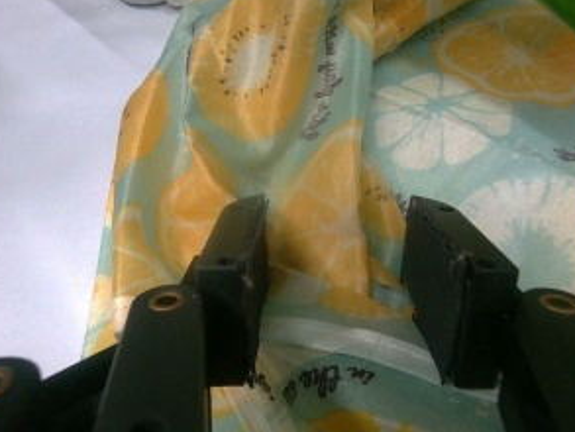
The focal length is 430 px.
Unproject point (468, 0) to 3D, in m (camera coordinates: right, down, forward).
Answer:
(0.066, -0.079, 0.153)

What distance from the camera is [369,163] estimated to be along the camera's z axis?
0.124 m

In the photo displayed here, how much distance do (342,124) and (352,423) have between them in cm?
7.5

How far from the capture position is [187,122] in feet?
0.378

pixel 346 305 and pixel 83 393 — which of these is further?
pixel 346 305

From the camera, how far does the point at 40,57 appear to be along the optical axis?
0.616ft

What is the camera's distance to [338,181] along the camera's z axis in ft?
0.373

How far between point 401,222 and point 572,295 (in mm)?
50

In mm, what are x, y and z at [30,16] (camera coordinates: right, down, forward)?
(-124, -96, 205)

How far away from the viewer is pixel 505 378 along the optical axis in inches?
2.65

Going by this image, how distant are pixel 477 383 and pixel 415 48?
4.56 inches

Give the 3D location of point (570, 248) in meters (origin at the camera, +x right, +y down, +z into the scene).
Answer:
(0.065, 0.007, 0.096)

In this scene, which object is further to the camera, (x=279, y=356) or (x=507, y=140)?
(x=507, y=140)

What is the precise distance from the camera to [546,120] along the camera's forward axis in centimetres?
11.9

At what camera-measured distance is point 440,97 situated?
5.00 inches

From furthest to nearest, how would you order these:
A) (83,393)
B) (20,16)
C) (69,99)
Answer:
(20,16), (69,99), (83,393)

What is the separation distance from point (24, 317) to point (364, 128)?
114 millimetres

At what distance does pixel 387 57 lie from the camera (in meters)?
0.147

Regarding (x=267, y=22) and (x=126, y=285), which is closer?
(x=126, y=285)

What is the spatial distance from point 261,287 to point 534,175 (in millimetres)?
72

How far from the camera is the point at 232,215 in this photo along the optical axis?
91 millimetres

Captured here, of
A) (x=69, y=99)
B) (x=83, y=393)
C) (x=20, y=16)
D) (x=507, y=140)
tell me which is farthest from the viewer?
(x=20, y=16)
